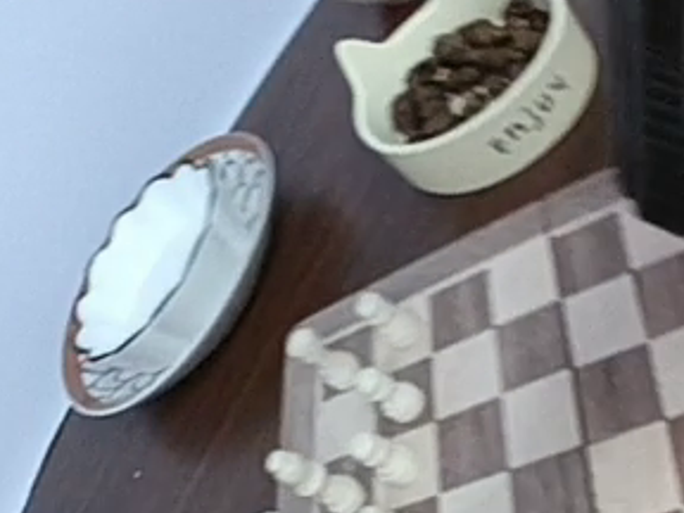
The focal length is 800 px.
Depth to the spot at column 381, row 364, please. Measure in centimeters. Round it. ~34 cm
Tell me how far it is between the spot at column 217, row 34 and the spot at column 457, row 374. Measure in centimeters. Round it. ~45 cm
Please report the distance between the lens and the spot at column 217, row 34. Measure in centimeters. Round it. ~65 cm
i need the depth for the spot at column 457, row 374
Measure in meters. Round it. ~0.30 m
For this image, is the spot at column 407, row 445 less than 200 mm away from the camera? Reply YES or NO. NO
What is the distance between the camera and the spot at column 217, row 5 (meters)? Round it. ~0.65 m
